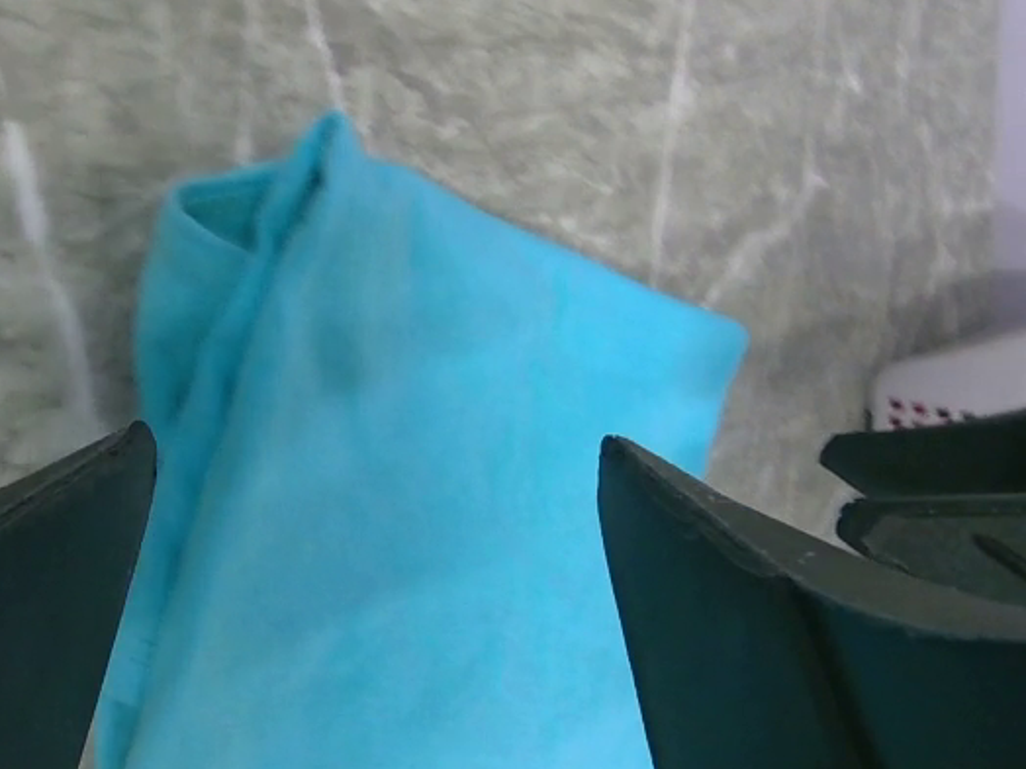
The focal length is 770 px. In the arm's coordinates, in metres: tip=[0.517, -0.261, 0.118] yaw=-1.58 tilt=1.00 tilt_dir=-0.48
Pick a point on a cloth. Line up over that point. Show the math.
Cloth: pixel (371, 633)
Spot straight below the gripper: (225, 413)
Offset right in the picture ~ 0.048 m
Offset up in the picture ~ -0.073 m
Picture right, in the arm's axes = (cos(yaw), sin(yaw)) = (cos(-1.58), sin(-1.58)) = (-0.009, -1.000)
Picture up, in the arm's axes = (-sin(yaw), cos(yaw)) = (1.000, -0.009)
Move = offset right * picture right + offset up * picture up = 0.048 * (-0.009, -1.000) + (-0.073) * (1.000, -0.009) = (-0.073, -0.047) m
Goal = tip + move = (0.517, -0.261) + (-0.073, -0.047) = (0.444, -0.308) m
Distance to move = sqrt((-0.073)**2 + (-0.047)**2) = 0.087 m
Lined up before moving (within 0.02 m)? 0.087 >= 0.02, so no
